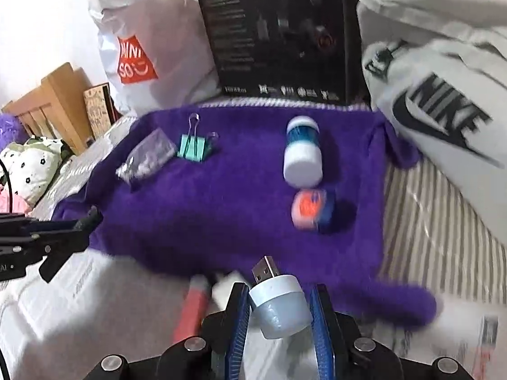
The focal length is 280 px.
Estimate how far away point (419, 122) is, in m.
0.242
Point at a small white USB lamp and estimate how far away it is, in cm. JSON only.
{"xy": [280, 305], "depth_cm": 10.6}
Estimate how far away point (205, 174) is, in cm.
29.7
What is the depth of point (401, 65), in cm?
24.6
